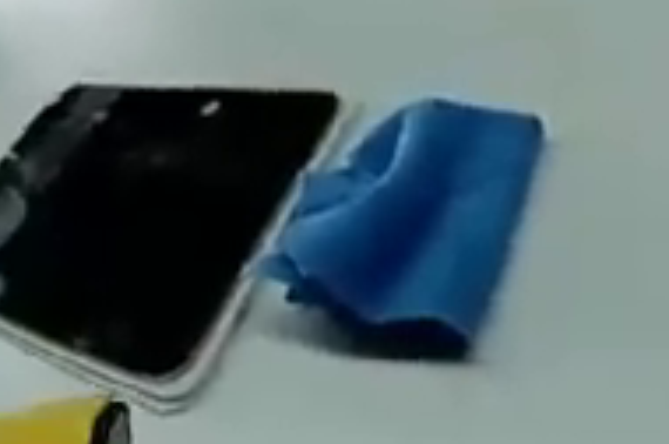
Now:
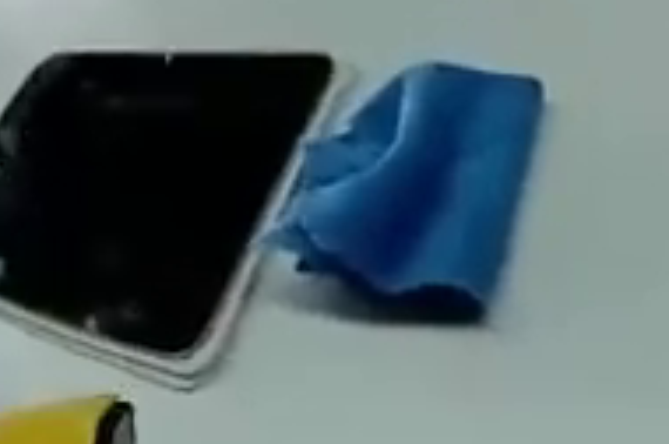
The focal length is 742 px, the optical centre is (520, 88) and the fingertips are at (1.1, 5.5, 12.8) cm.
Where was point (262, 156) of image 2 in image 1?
[262, 187]
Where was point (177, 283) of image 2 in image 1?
[169, 306]
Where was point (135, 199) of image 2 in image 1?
[137, 225]
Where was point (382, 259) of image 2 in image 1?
[366, 288]
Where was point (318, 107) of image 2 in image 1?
[321, 141]
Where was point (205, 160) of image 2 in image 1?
[208, 189]
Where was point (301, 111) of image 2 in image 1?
[304, 144]
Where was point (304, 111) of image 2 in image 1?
[308, 144]
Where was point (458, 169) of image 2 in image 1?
[451, 204]
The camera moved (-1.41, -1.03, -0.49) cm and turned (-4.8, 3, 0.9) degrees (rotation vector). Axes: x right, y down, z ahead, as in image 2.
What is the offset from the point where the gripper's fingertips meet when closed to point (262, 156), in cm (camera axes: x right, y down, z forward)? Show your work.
In image 1: (262, 187)
Lens distortion: noticeable, but triangulation still works here
Corrected for the turn = (262, 187) rotated by (4.8, -3, -0.9) degrees = (221, 130)
Parallax in x = 221 - 262 = -41 px
Pixels from centre = 221 - 520 = -299 px
Depth = (focal length · move right - pixels from centre · move ahead) / parallax = (742 · (-1.41) - (-299) · (-0.49)) / (-41) = (-1046.22 - 146.51) / (-41) = -1192.73 / (-41) = 29.1 cm
Right of the camera ≈ -10.6 cm
Down from the camera ≈ 2.8 cm
From the fingertips = (right, down, depth) - fingertips = (-10.6, 2.8, 29.1) - (1.1, 5.5, 12.8) = (-11.7, -2.7, 16.3) cm
If I closed now, would that point be between the fingertips? no
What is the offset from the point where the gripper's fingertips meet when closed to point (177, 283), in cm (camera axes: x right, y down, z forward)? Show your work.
In image 1: (169, 306)
Lens distortion: too large to triangulate
Depth ≈ 25.9 cm
Right of the camera ≈ -13.3 cm
Down from the camera ≈ 7.6 cm
From the fingertips = (right, down, depth) - fingertips = (-13.3, 7.6, 25.9) - (1.1, 5.5, 12.8) = (-14.4, 2.1, 13.1) cm
If I closed now, would that point be between the fingertips? no
